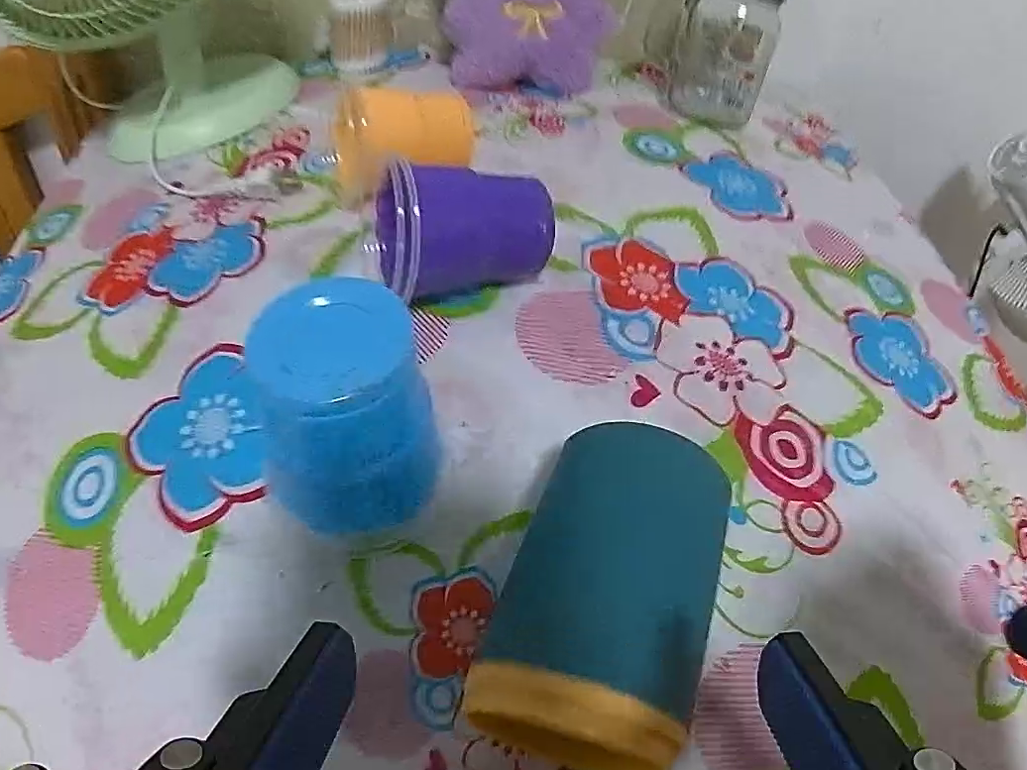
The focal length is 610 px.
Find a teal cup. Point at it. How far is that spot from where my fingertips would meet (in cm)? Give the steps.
Where the fingertips would meet: at (550, 627), depth ≈ 13.1 cm
Teal cup: at (605, 600), depth ≈ 16.1 cm
Ahead = object depth - fingertip depth = 16.1 - 13.1 = 3.0 cm
Right of the fingertips ≈ 1.5 cm
Down from the fingertips ≈ 0.0 cm
Straight-line distance = √(ahead² + right² + down²) = √(3.0² + 1.5² + 0.0²) = 3.4 cm
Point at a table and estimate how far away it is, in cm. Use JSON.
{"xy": [892, 529], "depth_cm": 25.3}
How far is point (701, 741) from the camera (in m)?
0.197
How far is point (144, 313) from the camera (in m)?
0.266
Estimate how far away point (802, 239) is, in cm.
36.6
